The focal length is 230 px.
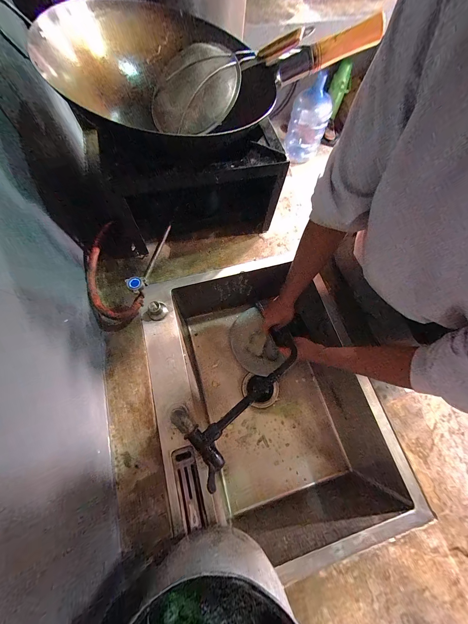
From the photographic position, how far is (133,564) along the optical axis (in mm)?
368

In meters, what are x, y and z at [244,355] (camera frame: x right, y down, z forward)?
(0.032, 0.133, 0.698)

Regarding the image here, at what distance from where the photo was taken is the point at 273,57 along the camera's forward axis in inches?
17.56

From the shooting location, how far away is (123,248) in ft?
1.92

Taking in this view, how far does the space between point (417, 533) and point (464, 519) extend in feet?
0.30

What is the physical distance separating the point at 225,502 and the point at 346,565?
28.1cm

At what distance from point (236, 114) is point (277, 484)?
0.86 meters

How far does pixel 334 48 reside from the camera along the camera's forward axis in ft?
1.36

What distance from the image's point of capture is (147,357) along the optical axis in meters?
0.49

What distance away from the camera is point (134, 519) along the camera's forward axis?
15.47 inches

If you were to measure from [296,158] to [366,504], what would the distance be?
1960 mm

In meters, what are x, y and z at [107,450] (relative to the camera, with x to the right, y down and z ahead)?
(-0.238, 0.261, 0.428)

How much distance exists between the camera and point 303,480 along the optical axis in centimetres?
59.0

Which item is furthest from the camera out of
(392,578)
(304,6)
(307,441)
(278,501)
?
(304,6)

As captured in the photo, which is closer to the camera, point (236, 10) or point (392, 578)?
point (392, 578)

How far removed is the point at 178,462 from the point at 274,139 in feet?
2.16

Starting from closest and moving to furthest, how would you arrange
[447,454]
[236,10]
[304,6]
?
1. [447,454]
2. [236,10]
3. [304,6]

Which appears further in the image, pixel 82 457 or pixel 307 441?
pixel 307 441

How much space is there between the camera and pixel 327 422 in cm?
64.2

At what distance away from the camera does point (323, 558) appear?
384 mm

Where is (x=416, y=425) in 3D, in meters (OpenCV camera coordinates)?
(0.371, 0.230, 0.463)

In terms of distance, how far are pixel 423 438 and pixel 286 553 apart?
0.34m

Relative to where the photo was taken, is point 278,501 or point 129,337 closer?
point 129,337
